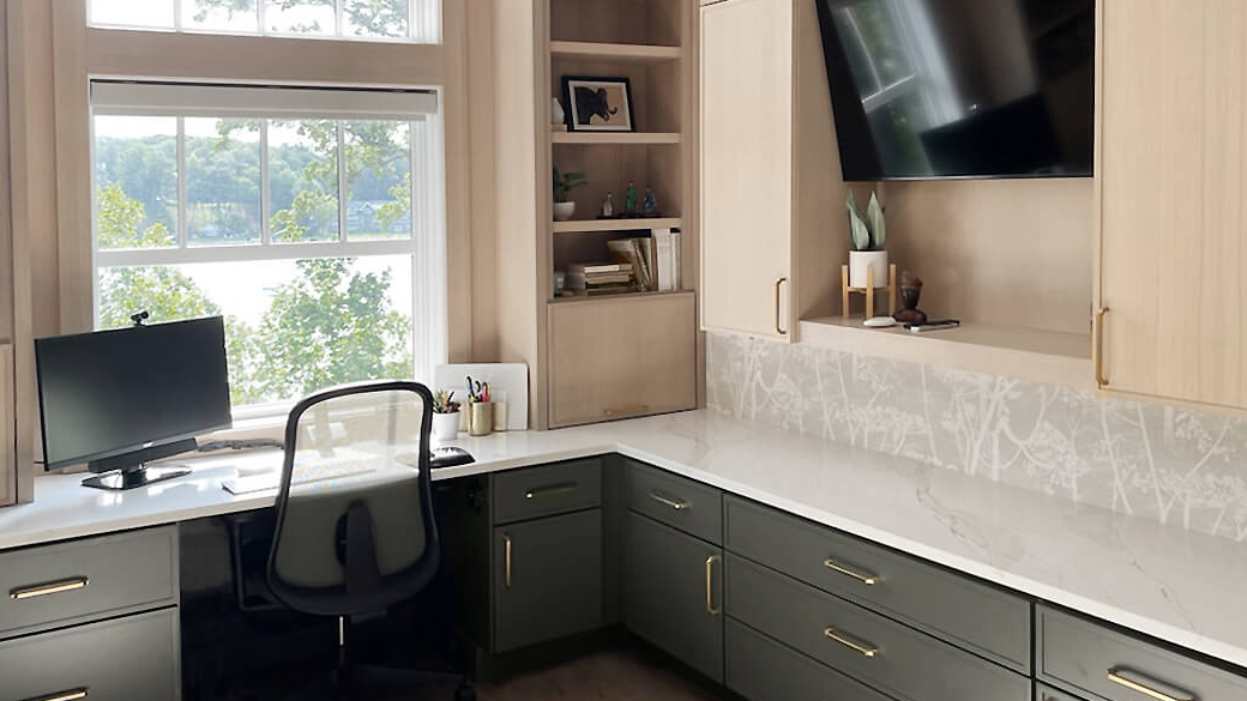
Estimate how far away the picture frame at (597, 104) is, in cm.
413.3
